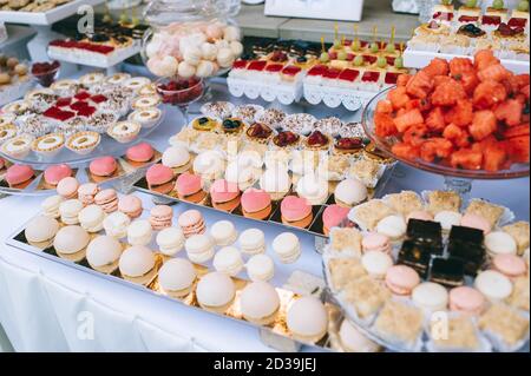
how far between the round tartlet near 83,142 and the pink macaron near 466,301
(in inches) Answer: around 28.3 in
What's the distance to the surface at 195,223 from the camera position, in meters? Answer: around 1.069 m
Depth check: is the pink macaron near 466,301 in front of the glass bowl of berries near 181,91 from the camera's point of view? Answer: yes
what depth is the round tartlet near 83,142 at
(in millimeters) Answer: around 1286 mm
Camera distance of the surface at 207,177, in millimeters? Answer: around 1173 mm
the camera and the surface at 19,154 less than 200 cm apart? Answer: yes
